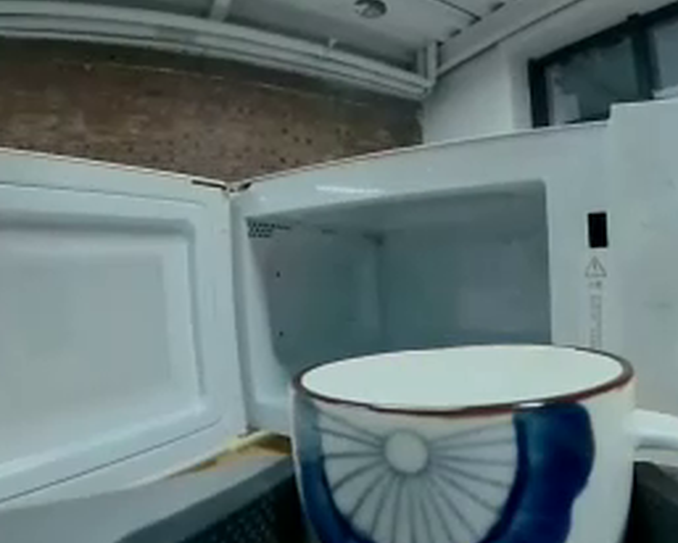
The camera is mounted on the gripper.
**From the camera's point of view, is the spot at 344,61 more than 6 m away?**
no

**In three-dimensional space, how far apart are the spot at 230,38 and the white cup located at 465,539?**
3.19 m

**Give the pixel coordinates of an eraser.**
I'd need a view that shows the eraser, and this one doesn't.

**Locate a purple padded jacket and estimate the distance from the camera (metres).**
The camera can't see the purple padded jacket from here.

